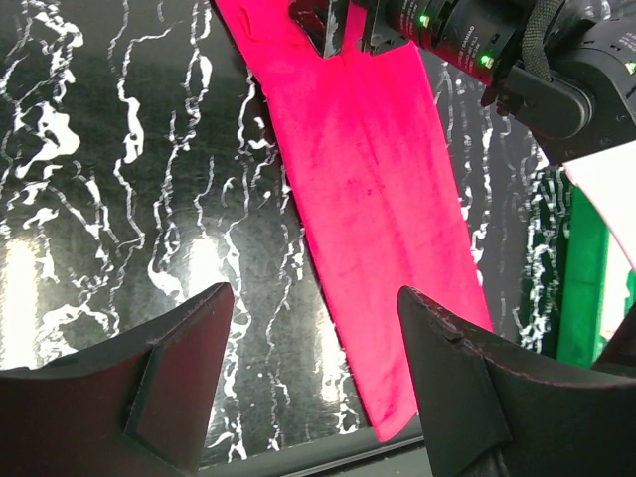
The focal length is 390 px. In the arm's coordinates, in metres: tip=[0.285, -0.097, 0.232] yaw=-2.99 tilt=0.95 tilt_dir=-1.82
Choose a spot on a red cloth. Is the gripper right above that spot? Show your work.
Red cloth: pixel (356, 119)
Going straight down, the gripper lands at: (196, 258)
Offset right in the picture ~ 0.163 m
Offset up in the picture ~ 0.144 m
Picture right, in the arm's axes = (cos(yaw), sin(yaw)) = (cos(-2.99), sin(-2.99)) = (-0.989, -0.151)
Picture up, in the arm's axes = (-sin(yaw), cos(yaw)) = (0.151, -0.989)
Move = offset right * picture right + offset up * picture up = 0.163 * (-0.989, -0.151) + 0.144 * (0.151, -0.989) = (-0.139, -0.167) m
Target = tip + move = (0.285, -0.097) + (-0.139, -0.167) = (0.146, -0.264) m
Distance to move = sqrt((-0.139)**2 + (-0.167)**2) = 0.217 m
Lined up (within 0.02 m)? 0.217 >= 0.02, so no
